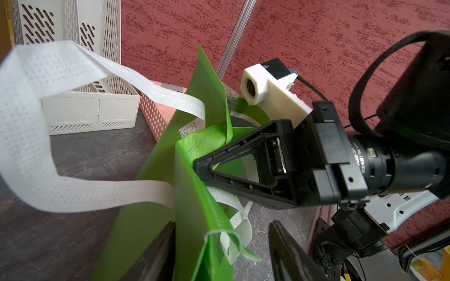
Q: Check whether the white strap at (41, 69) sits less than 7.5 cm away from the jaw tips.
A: No
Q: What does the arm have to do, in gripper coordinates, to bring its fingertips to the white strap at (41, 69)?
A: Left: 10.2 cm, up: 8.1 cm and forward: 3.3 cm
